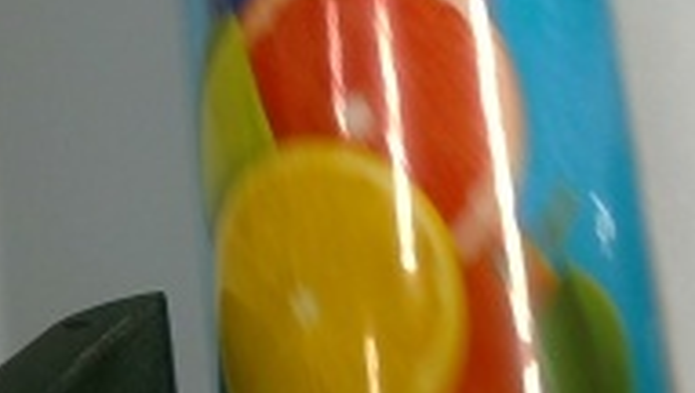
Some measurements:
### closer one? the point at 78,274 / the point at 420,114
The point at 420,114

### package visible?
Yes

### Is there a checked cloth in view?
No

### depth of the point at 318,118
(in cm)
11.0 cm

